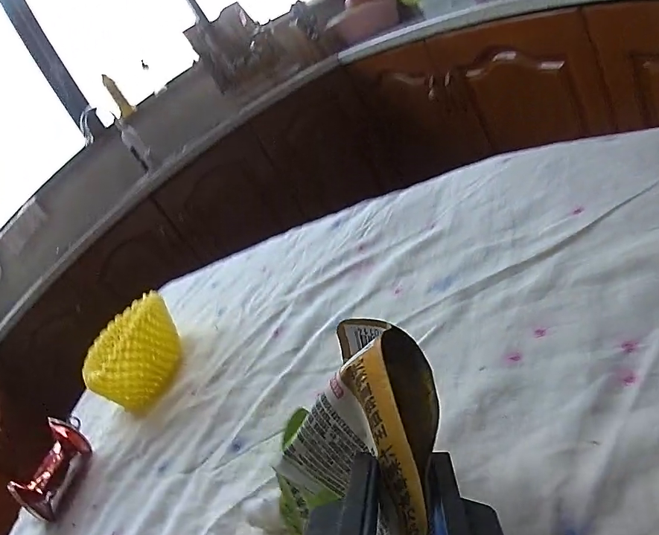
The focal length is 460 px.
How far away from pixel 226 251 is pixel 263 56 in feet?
2.64

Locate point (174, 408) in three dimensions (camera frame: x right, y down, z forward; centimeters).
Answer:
(-12.7, 10.7, 34.2)

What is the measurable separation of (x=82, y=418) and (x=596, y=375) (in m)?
0.50

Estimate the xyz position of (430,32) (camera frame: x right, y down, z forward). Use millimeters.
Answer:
(211, -557, 952)

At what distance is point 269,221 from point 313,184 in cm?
18.1

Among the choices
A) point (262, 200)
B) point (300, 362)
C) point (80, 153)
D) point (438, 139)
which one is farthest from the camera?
point (80, 153)

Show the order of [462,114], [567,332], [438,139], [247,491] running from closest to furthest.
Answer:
[567,332] → [247,491] → [462,114] → [438,139]

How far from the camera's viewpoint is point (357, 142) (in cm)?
147.8

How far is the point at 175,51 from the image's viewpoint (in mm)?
1796

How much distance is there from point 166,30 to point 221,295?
1.83 meters

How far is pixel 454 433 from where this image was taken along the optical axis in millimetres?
187

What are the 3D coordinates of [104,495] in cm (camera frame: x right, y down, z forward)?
(-18.6, 16.9, 30.0)

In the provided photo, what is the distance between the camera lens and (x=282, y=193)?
4.759 feet

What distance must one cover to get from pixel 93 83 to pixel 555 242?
207.3cm

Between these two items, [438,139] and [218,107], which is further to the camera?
[218,107]

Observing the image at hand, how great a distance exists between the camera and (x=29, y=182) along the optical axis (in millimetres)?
1702

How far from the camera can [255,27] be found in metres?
1.61

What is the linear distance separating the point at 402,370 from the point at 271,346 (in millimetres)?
225

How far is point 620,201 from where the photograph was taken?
0.24 meters

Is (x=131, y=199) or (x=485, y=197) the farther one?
(x=131, y=199)

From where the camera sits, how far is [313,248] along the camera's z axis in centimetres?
43.4

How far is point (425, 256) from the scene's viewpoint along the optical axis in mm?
319
